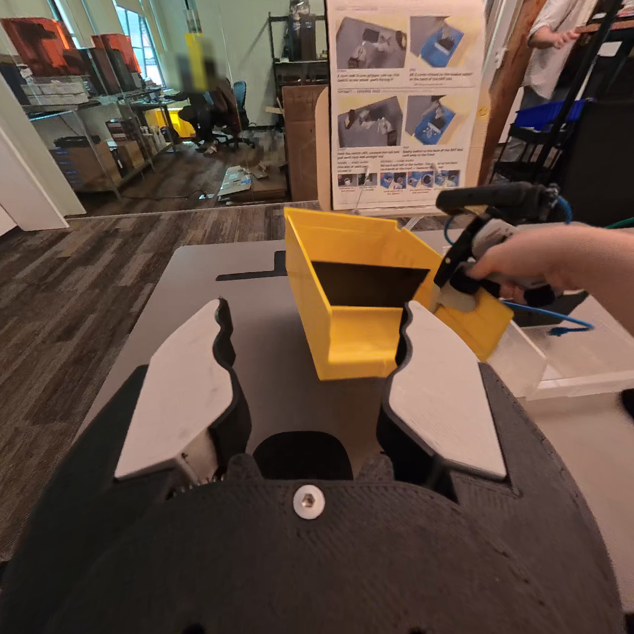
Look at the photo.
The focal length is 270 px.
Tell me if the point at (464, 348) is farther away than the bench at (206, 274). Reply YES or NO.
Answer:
NO
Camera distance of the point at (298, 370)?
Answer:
~43.9 centimetres
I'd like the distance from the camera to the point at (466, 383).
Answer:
~7.9 centimetres
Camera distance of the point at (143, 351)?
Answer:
~47.3 centimetres
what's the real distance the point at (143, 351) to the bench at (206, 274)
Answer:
~24.1 centimetres
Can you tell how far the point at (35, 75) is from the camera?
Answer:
~253.7 centimetres
